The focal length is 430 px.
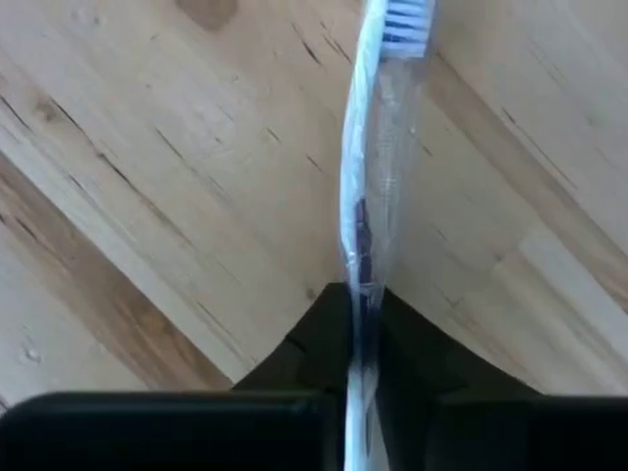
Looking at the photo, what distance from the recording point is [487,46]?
106 millimetres

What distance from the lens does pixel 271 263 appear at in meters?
0.105

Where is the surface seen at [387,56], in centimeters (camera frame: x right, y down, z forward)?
(1.7, -4.0, 9.6)

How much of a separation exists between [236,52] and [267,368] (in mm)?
76

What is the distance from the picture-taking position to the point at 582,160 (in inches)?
4.28

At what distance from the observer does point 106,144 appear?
0.101 m

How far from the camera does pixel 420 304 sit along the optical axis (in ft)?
0.352

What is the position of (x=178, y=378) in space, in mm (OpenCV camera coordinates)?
(-33, 35, 104)

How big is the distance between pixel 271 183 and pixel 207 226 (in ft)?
0.062

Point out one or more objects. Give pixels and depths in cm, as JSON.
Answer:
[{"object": "held toothbrush", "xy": [373, 156], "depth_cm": 9.7}]

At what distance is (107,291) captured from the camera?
102 mm

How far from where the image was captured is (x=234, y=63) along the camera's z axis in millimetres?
103

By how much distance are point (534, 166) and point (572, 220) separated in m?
0.018

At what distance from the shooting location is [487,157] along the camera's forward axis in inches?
4.21

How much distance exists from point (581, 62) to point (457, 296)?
0.069 metres
